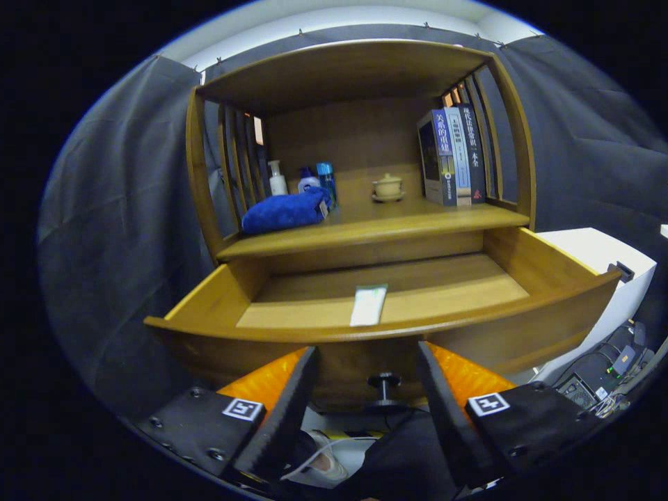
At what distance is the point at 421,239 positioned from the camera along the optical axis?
441mm

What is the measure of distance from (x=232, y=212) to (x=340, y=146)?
38.0 cm

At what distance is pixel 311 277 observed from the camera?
18.54 inches

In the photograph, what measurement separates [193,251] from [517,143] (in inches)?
48.93

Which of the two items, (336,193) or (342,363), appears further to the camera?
(336,193)

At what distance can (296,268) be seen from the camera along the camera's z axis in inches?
19.56

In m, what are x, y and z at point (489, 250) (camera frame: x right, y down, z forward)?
(0.318, -0.002, 0.392)

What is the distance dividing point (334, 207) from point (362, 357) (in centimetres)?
51.9

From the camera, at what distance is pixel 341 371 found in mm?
155

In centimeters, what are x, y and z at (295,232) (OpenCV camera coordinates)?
(-7.1, -3.7, 41.2)

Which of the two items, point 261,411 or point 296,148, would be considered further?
point 296,148

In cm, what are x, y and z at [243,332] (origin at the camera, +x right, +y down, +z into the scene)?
(-7.5, 7.4, 16.3)

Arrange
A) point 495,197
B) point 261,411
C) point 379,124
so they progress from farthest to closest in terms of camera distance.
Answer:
point 379,124
point 495,197
point 261,411

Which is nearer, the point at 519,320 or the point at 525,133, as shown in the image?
the point at 519,320

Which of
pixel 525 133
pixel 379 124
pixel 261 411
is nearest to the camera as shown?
pixel 261 411

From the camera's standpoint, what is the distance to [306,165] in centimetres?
63.4

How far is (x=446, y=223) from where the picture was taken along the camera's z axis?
1.031 ft

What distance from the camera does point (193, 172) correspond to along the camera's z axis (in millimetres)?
311

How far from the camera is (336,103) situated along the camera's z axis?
1.824 feet

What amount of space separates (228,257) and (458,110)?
0.568 metres

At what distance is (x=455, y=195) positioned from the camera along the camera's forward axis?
0.420 meters

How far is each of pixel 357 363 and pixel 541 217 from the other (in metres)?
1.298

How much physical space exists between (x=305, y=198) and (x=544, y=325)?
46.3 centimetres
